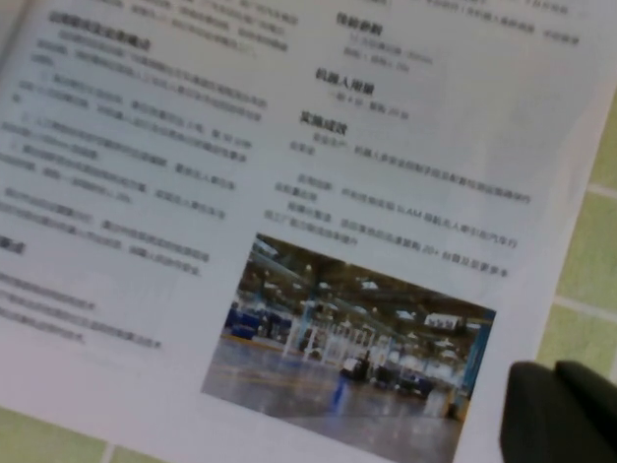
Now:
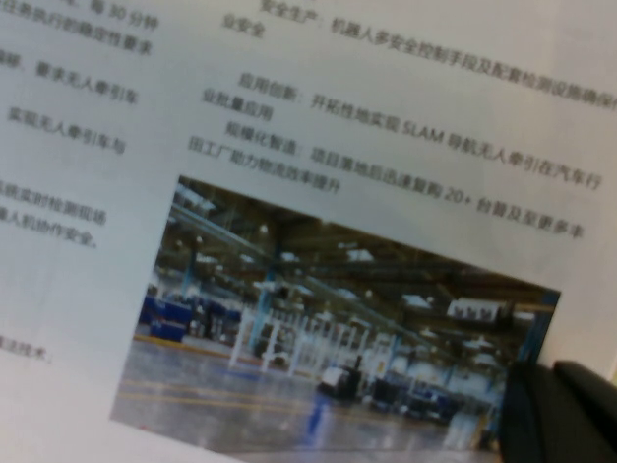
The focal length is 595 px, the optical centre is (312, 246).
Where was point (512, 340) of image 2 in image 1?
[466, 341]
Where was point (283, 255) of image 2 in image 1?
[321, 284]
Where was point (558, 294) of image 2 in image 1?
[494, 312]
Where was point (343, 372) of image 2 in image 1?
[357, 362]
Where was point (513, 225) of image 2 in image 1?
[464, 268]
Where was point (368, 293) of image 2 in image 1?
[374, 309]
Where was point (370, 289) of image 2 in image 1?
[375, 306]
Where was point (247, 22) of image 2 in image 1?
[304, 146]
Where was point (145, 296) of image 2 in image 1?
[230, 308]
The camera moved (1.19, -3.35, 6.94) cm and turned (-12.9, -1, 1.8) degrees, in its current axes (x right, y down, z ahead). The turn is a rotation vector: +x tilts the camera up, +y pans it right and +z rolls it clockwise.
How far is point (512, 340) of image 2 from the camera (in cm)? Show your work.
In image 1: (466, 341)
Lens distortion: small
Without the rotation = (466, 341) rotated by (12.9, 1, -1.8) degrees = (476, 201)
Disparity in y = 201 − 340 = -139 px
Pixels from centre = 201 − 246 = -45 px
Depth = (focal length × move down − pixels from centre × move ahead) / disparity = (595 × (-3.35) − (-45) × 6.94) / (-139) = (-1993.25 − (-312.3)) / (-139) = -1680.95 / (-139) = 12.1 cm
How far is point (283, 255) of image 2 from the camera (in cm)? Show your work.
In image 1: (321, 284)
Lens distortion: small
Without the rotation = (321, 284) rotated by (12.9, 1, -1.8) degrees = (331, 149)
Disparity in y = 149 − 255 = -106 px
Pixels from centre = 149 − 246 = -97 px
Depth = (focal length × move down − pixels from centre × move ahead) / disparity = (595 × (-3.35) − (-97) × 6.94) / (-106) = (-1993.25 − (-673.18)) / (-106) = -1320.07 / (-106) = 12.5 cm
